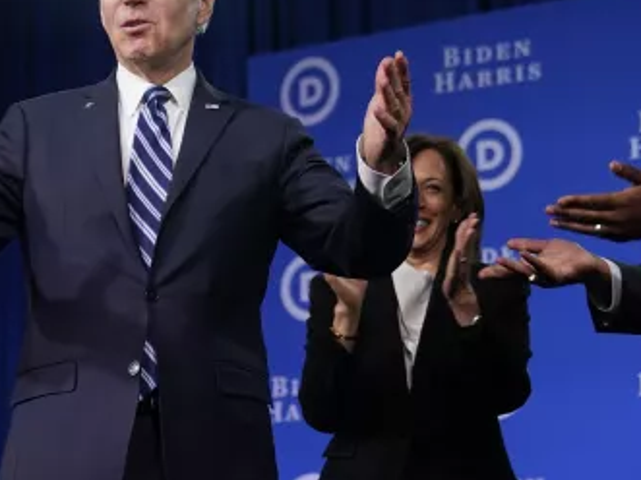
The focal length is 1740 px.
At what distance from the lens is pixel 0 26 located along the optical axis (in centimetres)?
658

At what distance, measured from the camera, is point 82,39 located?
633 centimetres

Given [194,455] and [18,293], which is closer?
[194,455]

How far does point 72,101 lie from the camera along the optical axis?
237 centimetres

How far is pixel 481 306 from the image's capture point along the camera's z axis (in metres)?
3.22

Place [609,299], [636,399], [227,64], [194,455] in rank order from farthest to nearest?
1. [227,64]
2. [636,399]
3. [609,299]
4. [194,455]

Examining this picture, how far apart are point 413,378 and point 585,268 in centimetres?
75

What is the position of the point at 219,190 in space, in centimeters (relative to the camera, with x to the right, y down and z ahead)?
(-13, -6, 225)

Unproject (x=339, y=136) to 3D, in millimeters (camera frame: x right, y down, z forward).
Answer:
(59, -313, 5249)

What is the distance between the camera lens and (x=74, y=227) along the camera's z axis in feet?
7.31

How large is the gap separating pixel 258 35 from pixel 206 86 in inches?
138

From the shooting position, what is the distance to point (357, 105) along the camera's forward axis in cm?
522

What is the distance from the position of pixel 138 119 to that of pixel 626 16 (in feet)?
9.09

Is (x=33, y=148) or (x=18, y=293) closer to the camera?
(x=33, y=148)

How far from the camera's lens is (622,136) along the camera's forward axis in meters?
4.74

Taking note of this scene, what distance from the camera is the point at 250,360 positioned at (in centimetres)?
221

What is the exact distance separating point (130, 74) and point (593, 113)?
263 centimetres

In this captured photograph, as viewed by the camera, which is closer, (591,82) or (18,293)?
(591,82)

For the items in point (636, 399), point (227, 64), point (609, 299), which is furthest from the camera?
point (227, 64)

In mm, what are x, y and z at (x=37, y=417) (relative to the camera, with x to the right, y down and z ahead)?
(-343, 216, 2144)

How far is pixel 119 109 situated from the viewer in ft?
7.71

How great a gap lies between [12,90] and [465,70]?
216 centimetres

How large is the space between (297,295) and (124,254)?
3033 millimetres
